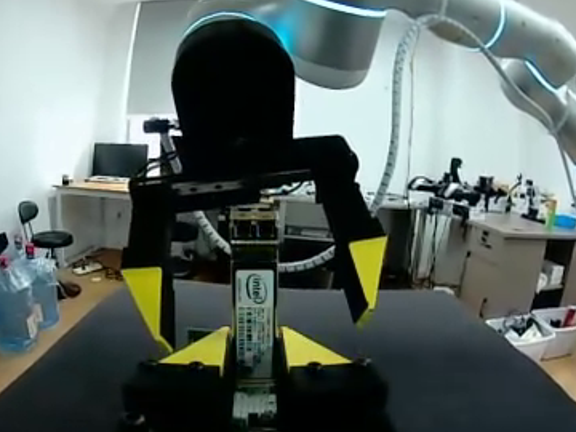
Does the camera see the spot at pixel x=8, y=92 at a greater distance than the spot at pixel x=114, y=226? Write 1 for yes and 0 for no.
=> 0
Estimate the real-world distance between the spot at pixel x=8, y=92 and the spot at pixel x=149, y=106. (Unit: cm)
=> 147 cm
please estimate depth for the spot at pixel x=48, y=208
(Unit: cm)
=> 227 cm
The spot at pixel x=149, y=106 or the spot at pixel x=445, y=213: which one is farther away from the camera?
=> The spot at pixel x=149, y=106
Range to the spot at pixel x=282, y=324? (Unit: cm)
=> 52 cm
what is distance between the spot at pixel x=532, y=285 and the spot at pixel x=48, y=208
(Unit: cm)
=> 358 cm
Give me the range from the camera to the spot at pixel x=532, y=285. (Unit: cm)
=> 167 cm
